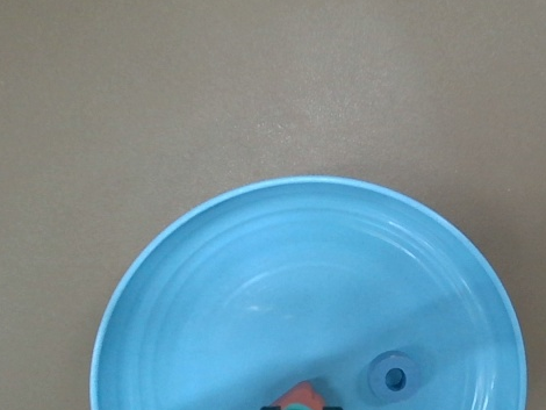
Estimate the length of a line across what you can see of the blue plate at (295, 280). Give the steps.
Actual size ≈ 18.5 cm
Edges: (101, 323), (521, 341)
Size in pixels = sqrt((521 - 101)^2 + (341 - 323)^2) = 420 px
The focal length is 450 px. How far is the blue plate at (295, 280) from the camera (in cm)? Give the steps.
Depth = focal length * actual size / size in pixels = 450 * 18.5 / 420 = 19.8 cm
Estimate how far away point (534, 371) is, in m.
0.233
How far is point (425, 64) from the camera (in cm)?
21.4
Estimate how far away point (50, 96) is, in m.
0.205
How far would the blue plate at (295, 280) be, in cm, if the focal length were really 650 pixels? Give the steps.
Depth = focal length * actual size / size in pixels = 650 * 18.5 / 420 = 28.6 cm
